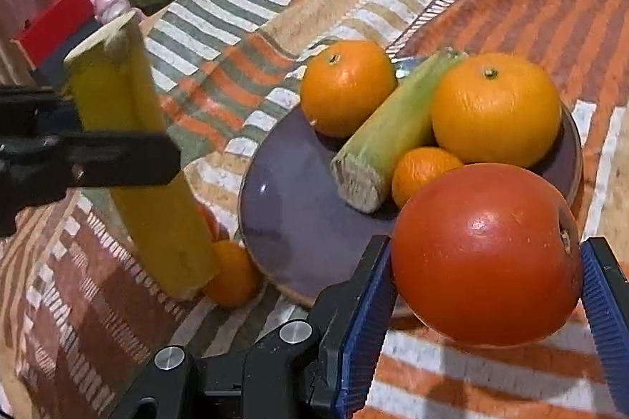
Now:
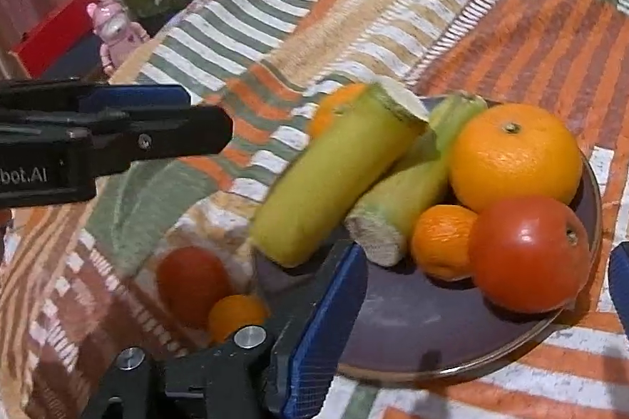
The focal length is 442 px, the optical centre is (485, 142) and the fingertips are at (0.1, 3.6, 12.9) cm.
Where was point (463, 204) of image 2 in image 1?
[443, 147]
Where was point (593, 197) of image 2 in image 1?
[574, 143]
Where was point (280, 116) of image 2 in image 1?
[274, 81]
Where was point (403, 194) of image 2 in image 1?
[385, 137]
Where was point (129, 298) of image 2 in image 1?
[122, 254]
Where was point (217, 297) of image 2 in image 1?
[208, 246]
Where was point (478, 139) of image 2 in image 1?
[458, 84]
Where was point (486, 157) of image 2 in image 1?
[466, 100]
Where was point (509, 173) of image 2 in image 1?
[487, 113]
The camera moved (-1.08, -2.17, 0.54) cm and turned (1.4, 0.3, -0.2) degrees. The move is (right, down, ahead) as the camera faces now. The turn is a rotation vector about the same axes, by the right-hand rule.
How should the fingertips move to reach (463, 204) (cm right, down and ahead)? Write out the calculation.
Same point in image 1: (443, 147)
Lens distortion: small
Without the rotation = (443, 147) rotated by (-1.4, -0.3, 0.2) degrees = (441, 158)
Disparity in y = 158 - 204 = -46 px
Pixels from centre = 158 - 142 = 16 px
Depth = (focal length * move down - pixels from centre * move ahead) / disparity = (442 * (-2.17) - 16 * 0.54) / (-46) = (-959.14 - 8.64) / (-46) = -967.78 / (-46) = 21.0 cm
Right of the camera = (x - centre x) * depth / focal length = (463 - 485) * 21.0 / 442 = -1.0 cm
Down from the camera = (y - centre y) * depth / focal length = (204 - 142) * 21.0 / 442 = 2.9 cm
Offset = (right, down, depth) - fingertips = (-1.0, 2.9, 21.0) - (0.1, 3.6, 12.9) = (-1.1, -0.7, 8.1) cm
Between the fingers? no
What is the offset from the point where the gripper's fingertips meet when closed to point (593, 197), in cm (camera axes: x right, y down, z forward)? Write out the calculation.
Same point in image 1: (574, 143)
Lens distortion: small
Without the rotation = (574, 143) rotated by (-1.4, -0.3, 0.2) degrees = (572, 154)
Disparity in y = 154 - 197 = -43 px
Pixels from centre = 154 - 142 = 12 px
Depth = (focal length * move down - pixels from centre * move ahead) / disparity = (442 * (-2.17) - 12 * 0.54) / (-43) = (-959.14 - 6.48) / (-43) = -965.62 / (-43) = 22.5 cm
Right of the camera ~ 5.7 cm
Down from the camera ~ 2.9 cm
Offset = (right, down, depth) - fingertips = (5.7, 2.9, 22.5) - (0.1, 3.6, 12.9) = (5.6, -0.7, 9.6) cm
Between the fingers? no
